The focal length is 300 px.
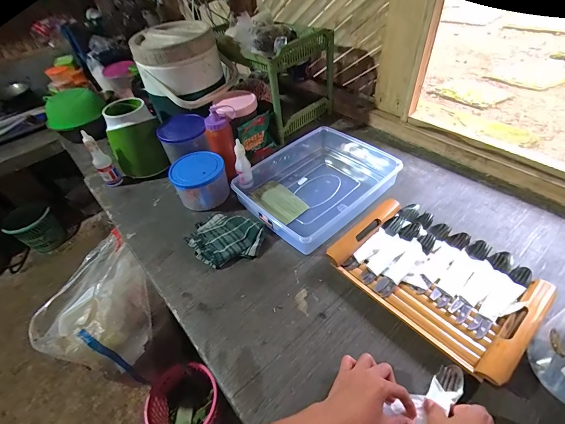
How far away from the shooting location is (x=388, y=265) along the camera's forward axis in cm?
59.5

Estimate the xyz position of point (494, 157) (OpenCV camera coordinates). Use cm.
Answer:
(54.9, -14.1, 76.7)

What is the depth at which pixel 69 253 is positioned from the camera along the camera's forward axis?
208.1 centimetres

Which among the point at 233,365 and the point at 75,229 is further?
the point at 75,229

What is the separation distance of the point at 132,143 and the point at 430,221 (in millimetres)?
798

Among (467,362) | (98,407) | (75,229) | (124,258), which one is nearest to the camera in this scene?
(467,362)

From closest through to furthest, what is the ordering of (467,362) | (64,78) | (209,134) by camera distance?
1. (467,362)
2. (209,134)
3. (64,78)

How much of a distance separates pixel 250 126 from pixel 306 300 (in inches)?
20.75

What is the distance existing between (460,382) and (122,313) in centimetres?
100.3

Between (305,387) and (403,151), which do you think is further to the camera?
(403,151)

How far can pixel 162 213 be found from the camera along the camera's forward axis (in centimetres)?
81.0

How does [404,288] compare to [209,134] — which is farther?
[209,134]

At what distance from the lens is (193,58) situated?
797 millimetres

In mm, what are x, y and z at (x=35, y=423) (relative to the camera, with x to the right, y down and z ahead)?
(-1097, 937, 1317)

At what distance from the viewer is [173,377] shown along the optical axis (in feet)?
3.925

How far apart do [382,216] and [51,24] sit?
209.8cm

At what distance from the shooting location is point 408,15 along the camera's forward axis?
74.0 centimetres

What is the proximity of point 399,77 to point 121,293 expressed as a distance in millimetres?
1136

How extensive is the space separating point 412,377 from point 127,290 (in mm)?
945

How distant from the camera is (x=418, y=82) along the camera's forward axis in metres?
0.836

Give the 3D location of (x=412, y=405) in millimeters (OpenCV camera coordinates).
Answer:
(192, 285, 437)

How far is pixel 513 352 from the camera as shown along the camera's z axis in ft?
1.468

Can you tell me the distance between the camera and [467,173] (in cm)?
79.3
